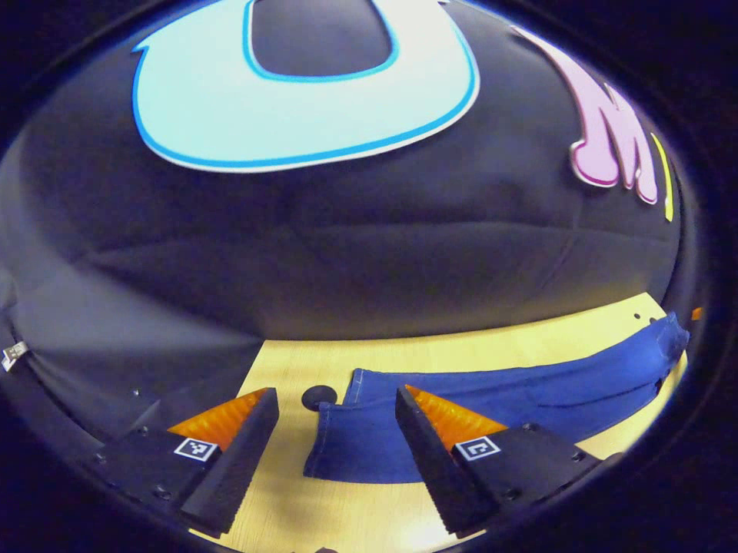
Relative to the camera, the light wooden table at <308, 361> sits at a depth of 38cm.
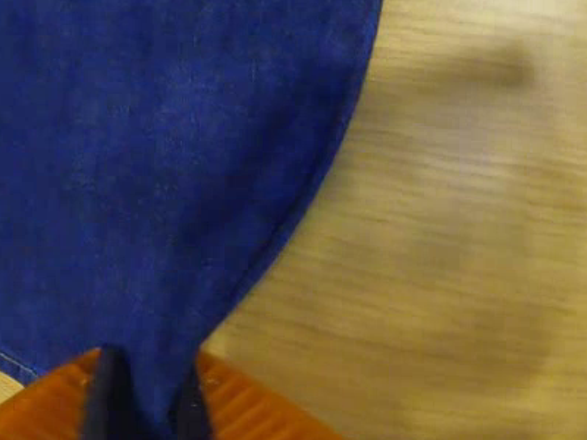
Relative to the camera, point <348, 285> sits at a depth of 14cm.
